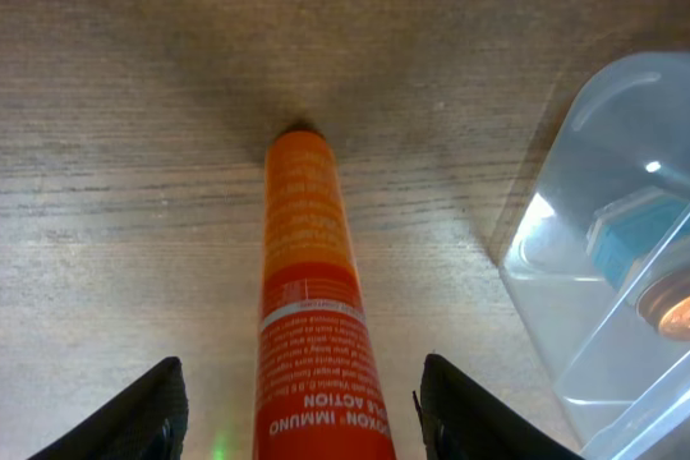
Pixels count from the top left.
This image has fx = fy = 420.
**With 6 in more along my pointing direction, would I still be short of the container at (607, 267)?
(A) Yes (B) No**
B

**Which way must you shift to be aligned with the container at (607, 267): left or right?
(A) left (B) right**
B

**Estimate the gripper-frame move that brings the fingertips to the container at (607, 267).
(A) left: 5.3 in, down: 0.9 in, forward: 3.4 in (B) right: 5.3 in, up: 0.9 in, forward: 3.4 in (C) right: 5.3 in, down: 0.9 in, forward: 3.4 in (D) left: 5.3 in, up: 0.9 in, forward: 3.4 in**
C

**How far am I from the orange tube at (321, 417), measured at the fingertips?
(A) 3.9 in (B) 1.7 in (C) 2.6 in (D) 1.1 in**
D

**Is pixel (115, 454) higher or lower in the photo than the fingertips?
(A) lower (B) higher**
A

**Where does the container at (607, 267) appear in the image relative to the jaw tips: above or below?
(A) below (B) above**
B

